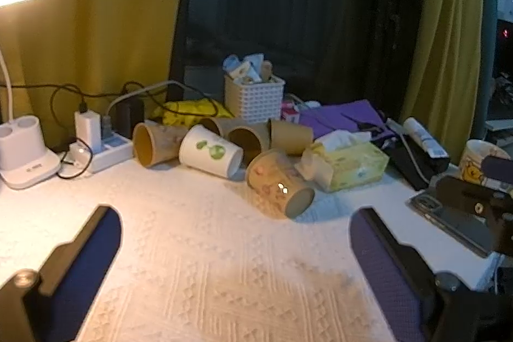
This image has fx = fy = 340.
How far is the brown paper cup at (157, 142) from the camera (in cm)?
53.9
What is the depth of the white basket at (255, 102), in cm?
69.2
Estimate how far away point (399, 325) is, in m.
0.075
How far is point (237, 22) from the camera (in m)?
0.798
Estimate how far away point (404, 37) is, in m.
1.049
